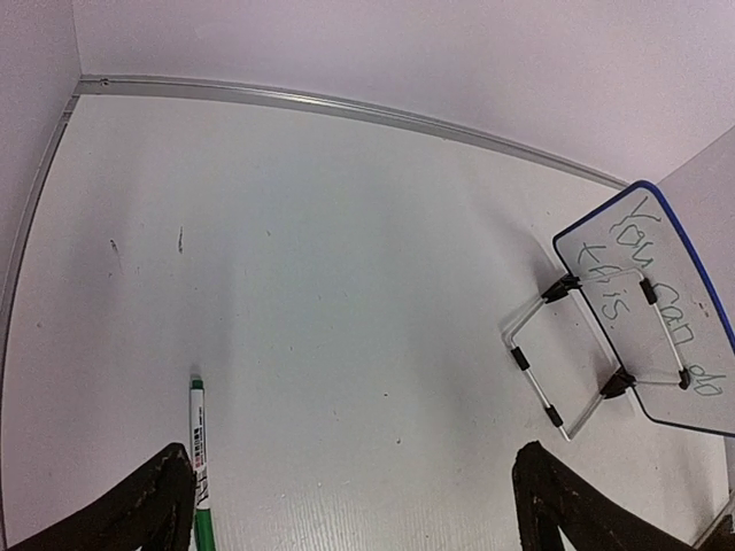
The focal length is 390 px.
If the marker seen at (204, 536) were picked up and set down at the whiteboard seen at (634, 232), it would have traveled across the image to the right.
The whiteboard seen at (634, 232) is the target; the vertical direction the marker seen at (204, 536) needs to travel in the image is up.
